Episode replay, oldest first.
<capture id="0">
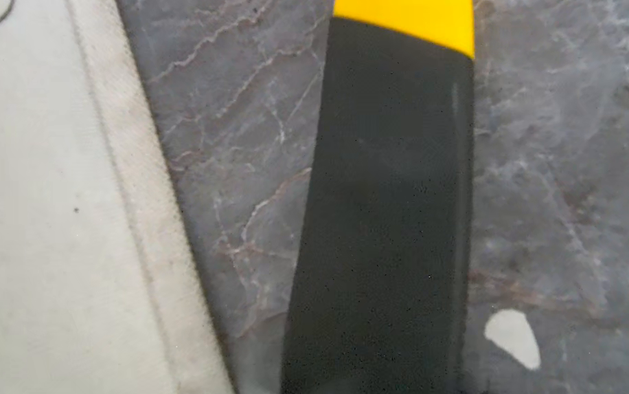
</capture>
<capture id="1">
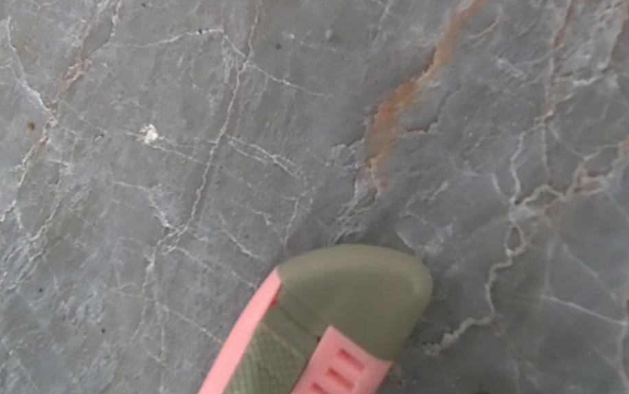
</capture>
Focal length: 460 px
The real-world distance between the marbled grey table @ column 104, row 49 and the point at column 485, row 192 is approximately 12 cm.
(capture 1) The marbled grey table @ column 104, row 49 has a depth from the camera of 15 cm.
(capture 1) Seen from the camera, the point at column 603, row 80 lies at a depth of 9 cm.
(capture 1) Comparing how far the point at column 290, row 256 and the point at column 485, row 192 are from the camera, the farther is the point at column 290, row 256.
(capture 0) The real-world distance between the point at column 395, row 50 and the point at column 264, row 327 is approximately 6 cm.
